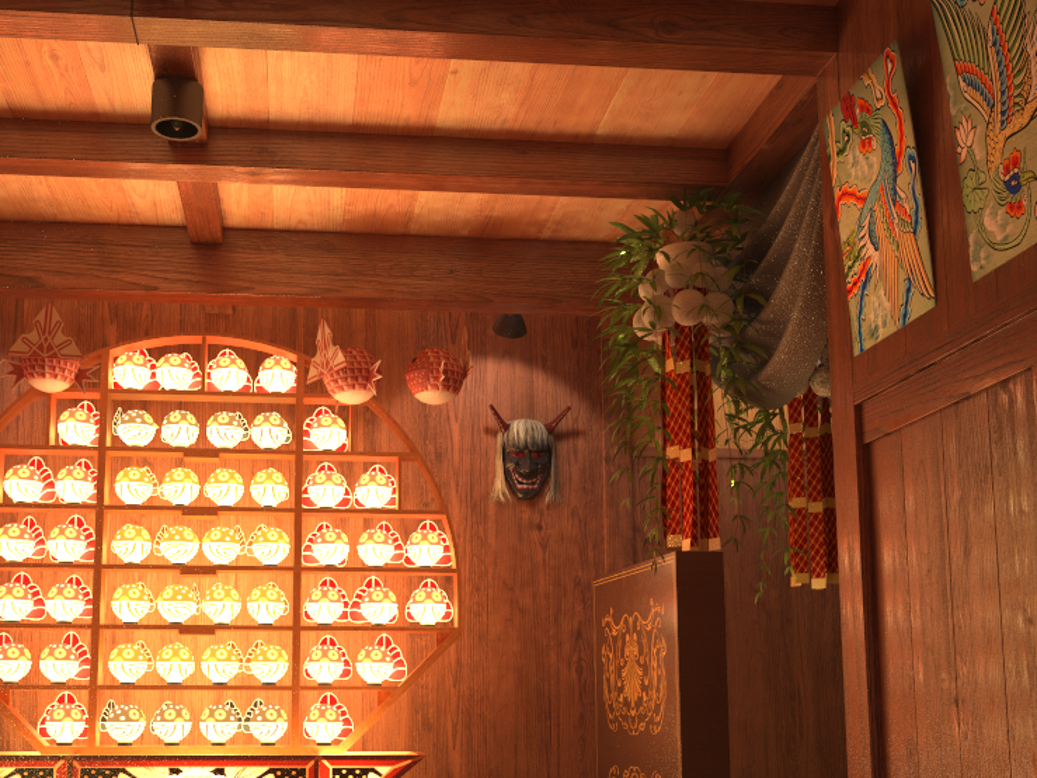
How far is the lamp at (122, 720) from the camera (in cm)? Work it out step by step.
Edge pixels: (99, 722), (146, 722)
Actual span ≈ 17.2 cm
Span in the image = 146 - 99 = 47 px
Focal length ≈ 1240 px
Depth = focal length · actual span / span in the image = 1240 · 17.2 / 47 = 453.8 cm
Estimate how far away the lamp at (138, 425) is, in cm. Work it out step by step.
Edge pixels: (113, 427), (158, 427)
Actual span ≈ 17.0 cm
Span in the image = 158 - 113 = 45 px
Depth = focal length · actual span / span in the image = 1240 · 17.0 / 45 = 468.4 cm
